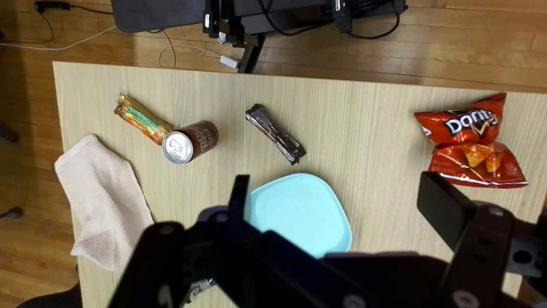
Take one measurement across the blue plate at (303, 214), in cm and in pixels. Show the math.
Physical span ≈ 19.0 cm
Edge pixels: (257, 188), (352, 234)
Span in pixels = √((352 - 257)² + (234 - 188)²) = 106 px
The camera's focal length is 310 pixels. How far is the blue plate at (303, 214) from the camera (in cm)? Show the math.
Distance from the camera = focal length · physical span / span in pixels = 310 · 19.0 / 106 = 55.6 cm
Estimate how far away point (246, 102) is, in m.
0.562
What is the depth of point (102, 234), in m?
0.646
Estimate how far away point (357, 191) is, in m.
0.559
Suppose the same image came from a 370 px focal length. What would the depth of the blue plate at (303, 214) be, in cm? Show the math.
Distance from the camera = focal length · physical span / span in pixels = 370 · 19.0 / 106 = 66.3 cm
